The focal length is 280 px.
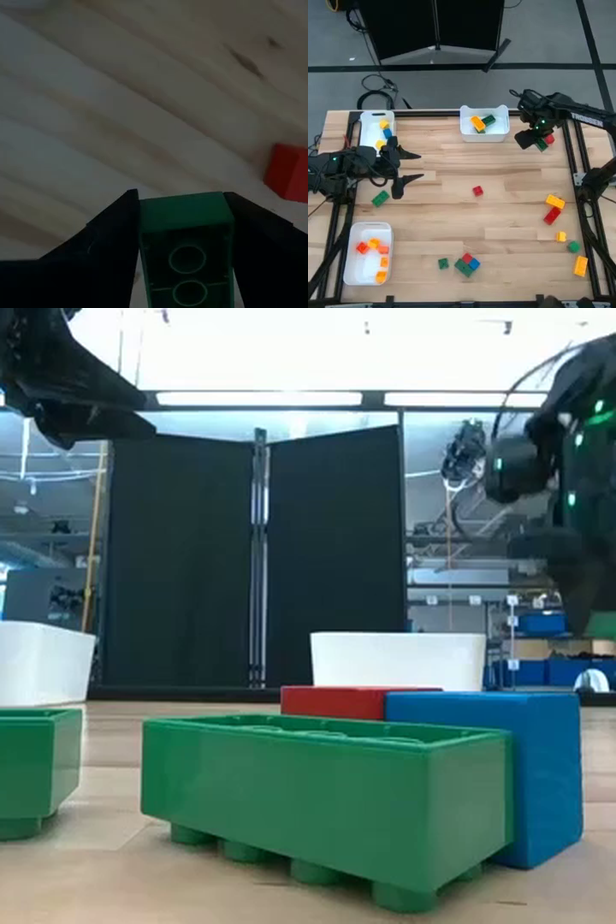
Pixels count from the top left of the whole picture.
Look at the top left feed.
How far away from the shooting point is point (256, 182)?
0.197 metres

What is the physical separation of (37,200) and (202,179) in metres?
0.115

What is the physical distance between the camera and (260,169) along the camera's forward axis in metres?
0.194

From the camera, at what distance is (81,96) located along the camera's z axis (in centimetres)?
17.5

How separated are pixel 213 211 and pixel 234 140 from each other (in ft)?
0.342

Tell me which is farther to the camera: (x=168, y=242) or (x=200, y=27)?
(x=200, y=27)

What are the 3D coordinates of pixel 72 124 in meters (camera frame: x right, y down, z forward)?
(-0.053, -0.019, 0.179)

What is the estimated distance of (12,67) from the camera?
16.8 centimetres

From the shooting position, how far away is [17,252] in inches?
7.87

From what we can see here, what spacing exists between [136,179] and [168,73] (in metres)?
0.073

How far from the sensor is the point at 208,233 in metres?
0.092

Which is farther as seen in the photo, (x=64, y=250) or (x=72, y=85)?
(x=72, y=85)

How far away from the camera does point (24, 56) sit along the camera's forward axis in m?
0.167

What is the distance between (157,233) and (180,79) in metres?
0.113

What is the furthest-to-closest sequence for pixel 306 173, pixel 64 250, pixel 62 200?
pixel 62 200
pixel 306 173
pixel 64 250

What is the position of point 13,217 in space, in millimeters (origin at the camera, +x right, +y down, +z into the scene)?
(-98, 44, 193)

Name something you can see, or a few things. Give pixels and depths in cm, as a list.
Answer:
- small red block [302, 174]: 16.5 cm
- green block [186, 248]: 9.5 cm

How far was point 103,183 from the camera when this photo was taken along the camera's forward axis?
0.190 meters
